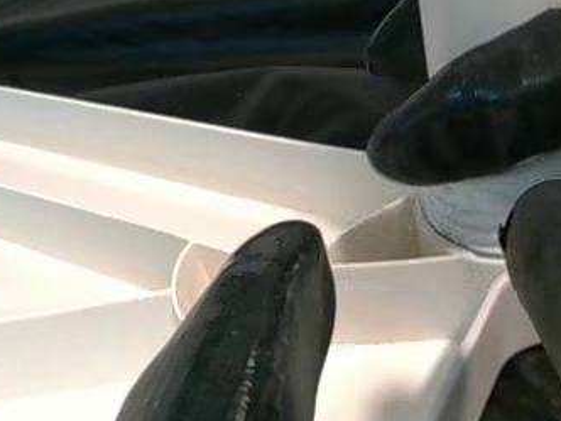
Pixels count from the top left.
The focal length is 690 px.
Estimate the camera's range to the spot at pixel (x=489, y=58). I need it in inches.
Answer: 4.9
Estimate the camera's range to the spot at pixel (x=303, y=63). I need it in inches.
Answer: 12.2
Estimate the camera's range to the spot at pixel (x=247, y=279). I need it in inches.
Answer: 3.1
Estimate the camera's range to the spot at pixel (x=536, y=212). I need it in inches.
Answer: 3.7
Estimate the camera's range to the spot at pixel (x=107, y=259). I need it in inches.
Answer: 8.5
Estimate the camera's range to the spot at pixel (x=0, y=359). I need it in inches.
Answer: 7.7
